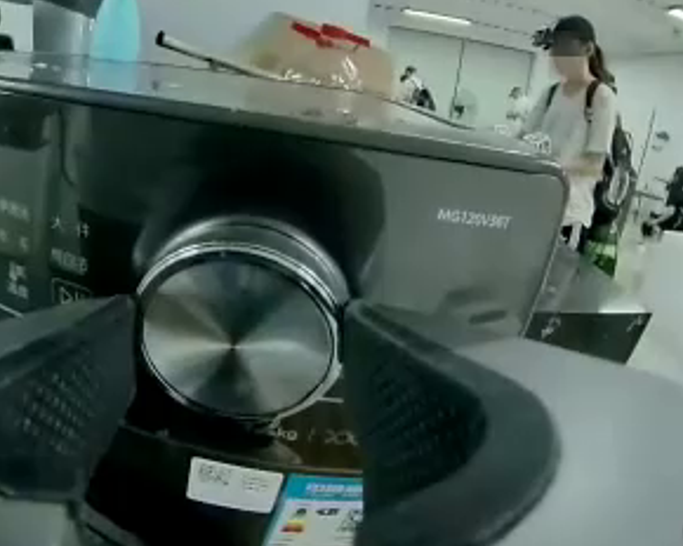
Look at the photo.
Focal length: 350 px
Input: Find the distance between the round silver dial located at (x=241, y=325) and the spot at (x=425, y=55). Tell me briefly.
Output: Around 717.3 cm, point to point.
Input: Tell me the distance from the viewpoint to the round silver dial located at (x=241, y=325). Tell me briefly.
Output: Roughly 10.5 cm.
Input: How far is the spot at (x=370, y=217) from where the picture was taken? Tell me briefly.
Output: Roughly 10.9 cm from the viewpoint.
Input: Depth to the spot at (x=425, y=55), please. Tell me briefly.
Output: Depth: 588.6 cm.
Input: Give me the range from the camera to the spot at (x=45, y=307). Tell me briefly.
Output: 10.9 cm from the camera.
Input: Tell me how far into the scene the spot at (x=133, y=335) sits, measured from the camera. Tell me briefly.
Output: Looks like 9.3 cm.
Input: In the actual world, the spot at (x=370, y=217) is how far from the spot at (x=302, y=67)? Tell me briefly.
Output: Roughly 83.8 cm.
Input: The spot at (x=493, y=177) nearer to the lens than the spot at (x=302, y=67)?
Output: Yes
